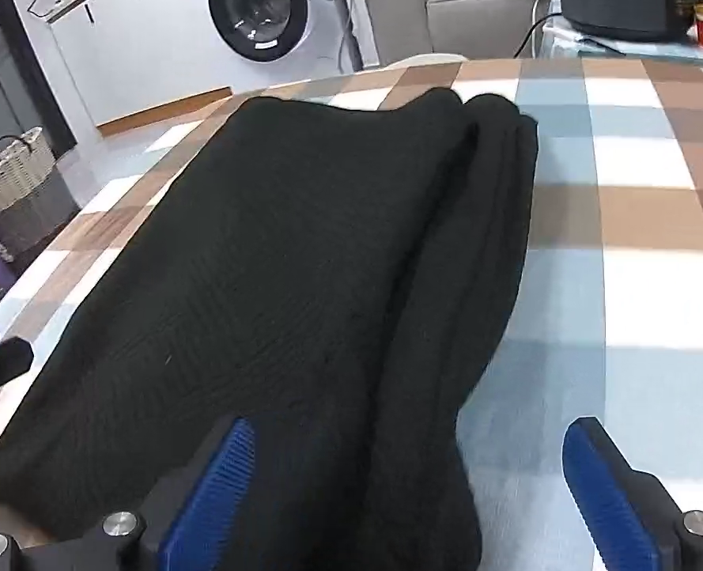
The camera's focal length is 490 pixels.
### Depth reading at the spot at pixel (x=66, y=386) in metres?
0.25m

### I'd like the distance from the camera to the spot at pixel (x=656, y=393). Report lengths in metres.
0.17m

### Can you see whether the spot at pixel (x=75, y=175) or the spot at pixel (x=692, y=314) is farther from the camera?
the spot at pixel (x=75, y=175)

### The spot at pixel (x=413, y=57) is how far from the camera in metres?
1.52m

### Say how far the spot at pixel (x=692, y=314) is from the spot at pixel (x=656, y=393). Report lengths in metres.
0.05m

